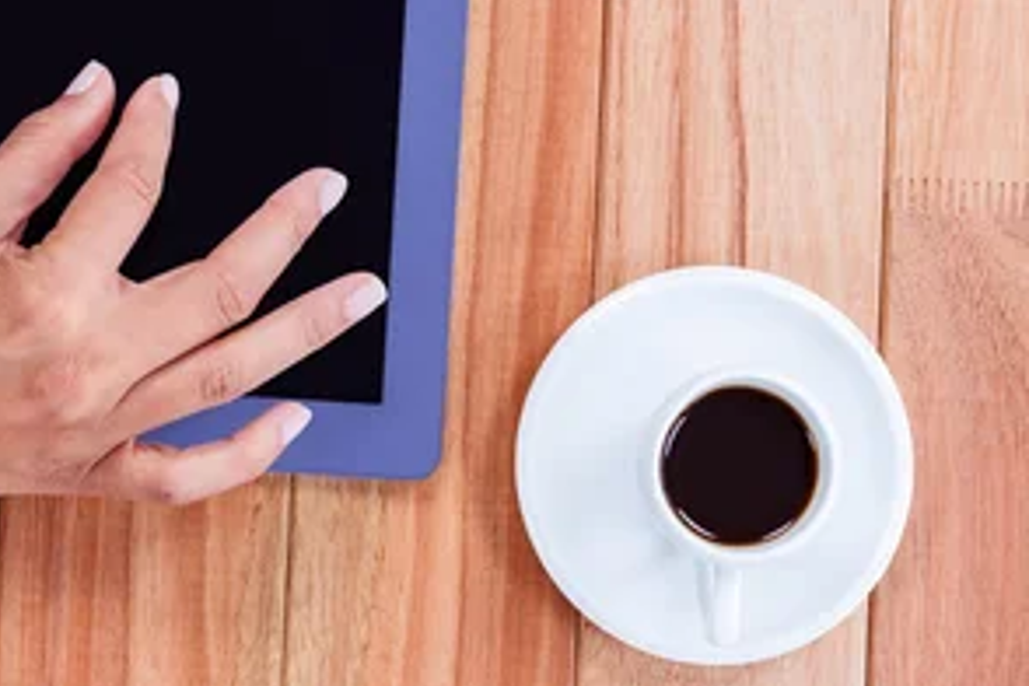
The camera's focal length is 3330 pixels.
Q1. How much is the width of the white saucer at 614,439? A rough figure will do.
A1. 12 centimeters

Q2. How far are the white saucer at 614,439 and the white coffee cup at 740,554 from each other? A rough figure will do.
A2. 6 centimeters

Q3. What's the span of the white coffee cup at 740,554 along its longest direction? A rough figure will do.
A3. 8 centimeters

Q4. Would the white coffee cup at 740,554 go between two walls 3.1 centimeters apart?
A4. no

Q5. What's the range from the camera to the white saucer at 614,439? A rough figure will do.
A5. 98 centimeters

